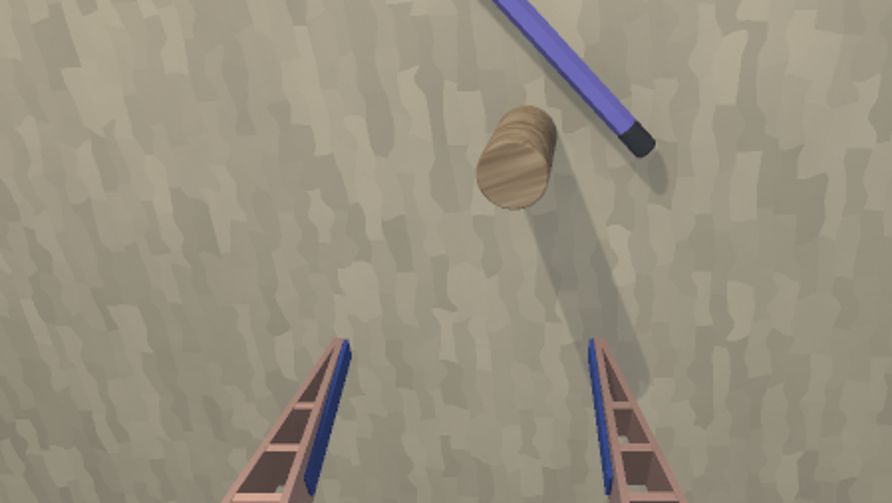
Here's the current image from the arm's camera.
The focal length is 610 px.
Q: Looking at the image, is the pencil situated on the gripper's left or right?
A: right
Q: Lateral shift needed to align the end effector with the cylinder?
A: Just about 1.2 cm right.
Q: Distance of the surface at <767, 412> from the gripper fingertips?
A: I estimate 22.5 cm.
